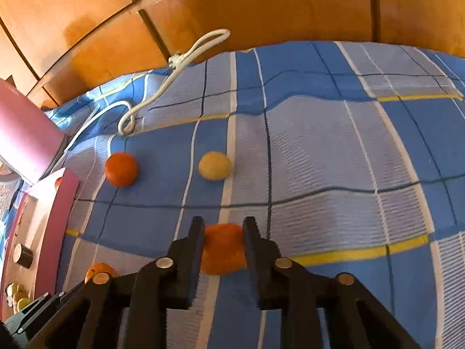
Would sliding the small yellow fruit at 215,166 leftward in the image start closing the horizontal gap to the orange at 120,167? Yes
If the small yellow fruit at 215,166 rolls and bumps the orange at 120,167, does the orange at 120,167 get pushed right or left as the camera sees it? Left
